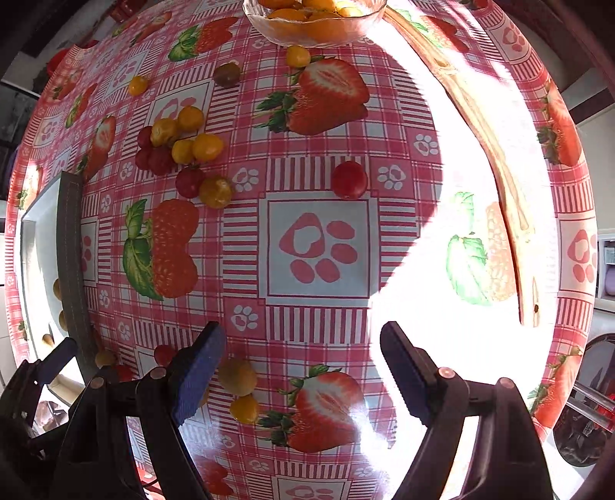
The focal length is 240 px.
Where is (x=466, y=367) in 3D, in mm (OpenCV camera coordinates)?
(127, 81, 136)

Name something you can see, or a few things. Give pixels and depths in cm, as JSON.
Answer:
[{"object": "pale yellow fruit", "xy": [237, 376], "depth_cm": 13.5}, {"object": "wooden strip", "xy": [488, 154], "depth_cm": 12.6}, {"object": "lone red tomato", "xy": [349, 180], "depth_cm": 12.9}]

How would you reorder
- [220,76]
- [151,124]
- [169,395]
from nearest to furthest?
[169,395] < [220,76] < [151,124]

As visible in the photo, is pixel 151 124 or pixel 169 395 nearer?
pixel 169 395

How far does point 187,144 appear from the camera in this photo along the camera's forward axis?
142mm

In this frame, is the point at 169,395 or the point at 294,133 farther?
the point at 294,133

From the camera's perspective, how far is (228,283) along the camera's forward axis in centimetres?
15.5

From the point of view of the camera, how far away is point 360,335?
0.146 m

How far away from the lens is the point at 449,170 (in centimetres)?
13.6

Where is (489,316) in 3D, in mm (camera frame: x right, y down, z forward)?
(142, 41, 134)

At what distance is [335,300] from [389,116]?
137mm

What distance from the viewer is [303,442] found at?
152mm

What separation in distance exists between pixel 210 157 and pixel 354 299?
13.7cm

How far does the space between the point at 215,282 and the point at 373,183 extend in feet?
0.411

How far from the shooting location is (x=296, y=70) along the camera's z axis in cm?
14.8

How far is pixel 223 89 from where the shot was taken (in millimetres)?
155

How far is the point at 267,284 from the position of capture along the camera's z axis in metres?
0.153

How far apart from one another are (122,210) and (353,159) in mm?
202
